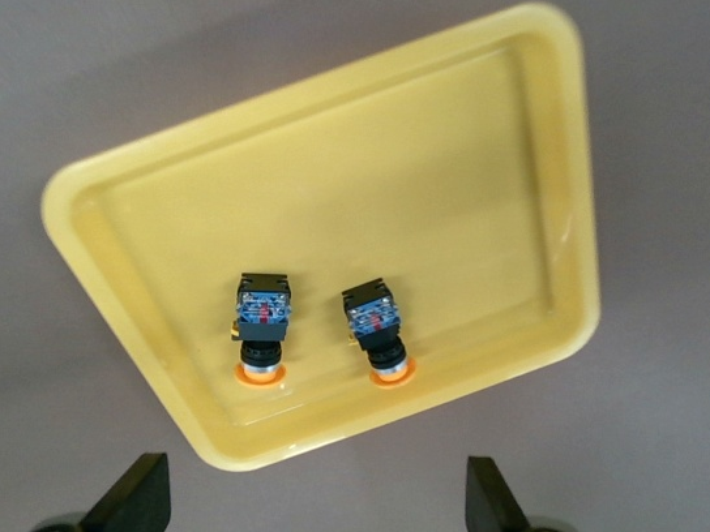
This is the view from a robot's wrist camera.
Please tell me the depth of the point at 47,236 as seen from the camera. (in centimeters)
32.4 cm.

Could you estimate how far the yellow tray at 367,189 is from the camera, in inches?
13.6 in.

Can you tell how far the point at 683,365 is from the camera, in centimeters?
46.8 cm.

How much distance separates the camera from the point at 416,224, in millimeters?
363 mm.

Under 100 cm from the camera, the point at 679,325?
Yes.

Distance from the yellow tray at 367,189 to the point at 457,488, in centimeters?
32.2 cm.

